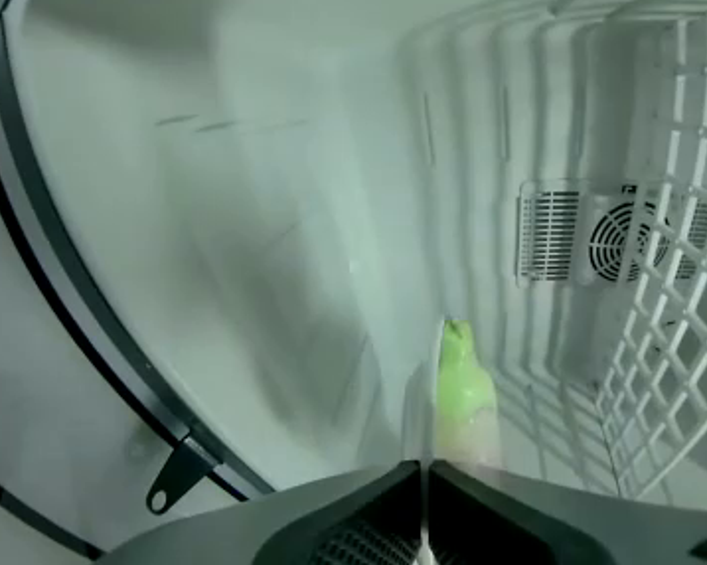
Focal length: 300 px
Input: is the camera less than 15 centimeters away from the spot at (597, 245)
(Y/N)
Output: N
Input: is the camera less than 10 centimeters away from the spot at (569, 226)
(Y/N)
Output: N
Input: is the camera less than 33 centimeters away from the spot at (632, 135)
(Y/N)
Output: Y
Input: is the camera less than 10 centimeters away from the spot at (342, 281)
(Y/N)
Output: N
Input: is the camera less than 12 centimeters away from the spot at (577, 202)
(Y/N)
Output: N
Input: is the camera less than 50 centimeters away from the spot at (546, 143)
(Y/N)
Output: Y
